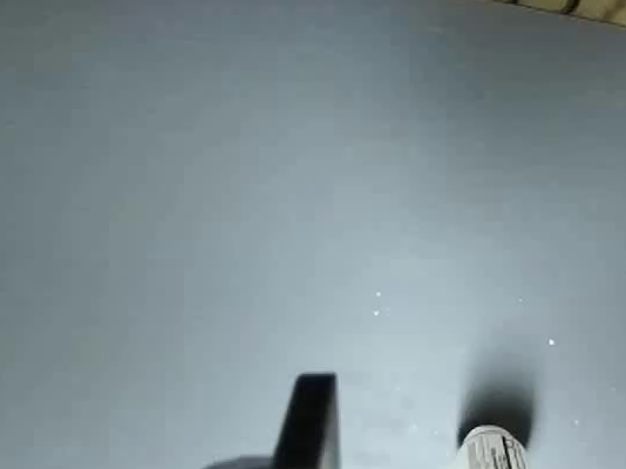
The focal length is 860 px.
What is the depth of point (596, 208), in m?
0.56
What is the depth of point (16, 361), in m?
0.60
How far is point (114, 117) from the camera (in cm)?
56.1
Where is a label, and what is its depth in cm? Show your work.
Pixel: (489, 456)
Edge pixels: (457, 463), (524, 454)
Apparent size = √((524 − 457)² + (463 − 454)²) = 68 px
True size ≈ 4.2 cm
Distance = focal length × true size ÷ apparent size = 860 × 4.2 ÷ 68 = 53.1 cm
